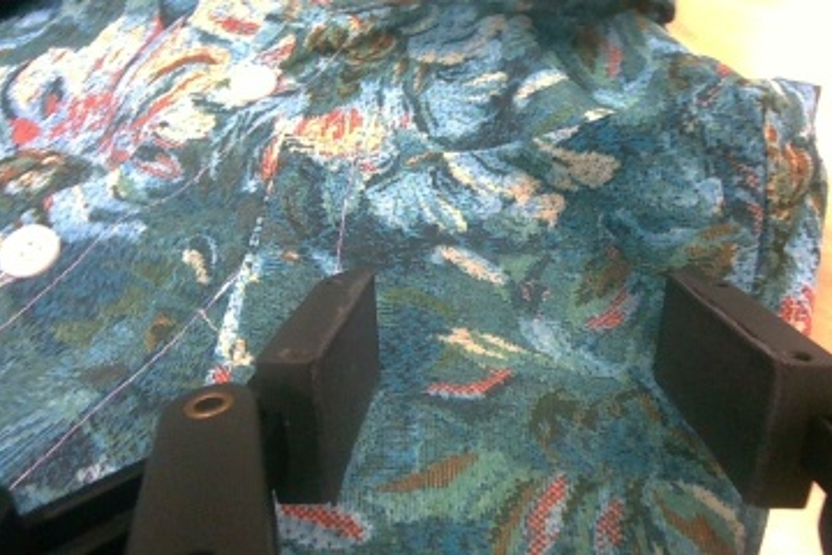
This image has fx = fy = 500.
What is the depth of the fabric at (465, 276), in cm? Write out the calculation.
True size ≈ 16.7 cm
Opposite edges: (40, 276), (812, 276)
Apparent size = 812 - 40 = 772 px
Distance = focal length * true size / apparent size = 500 * 16.7 / 772 = 10.8 cm
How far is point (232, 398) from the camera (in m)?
0.07
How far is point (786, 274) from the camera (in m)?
0.09
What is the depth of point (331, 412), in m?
0.07
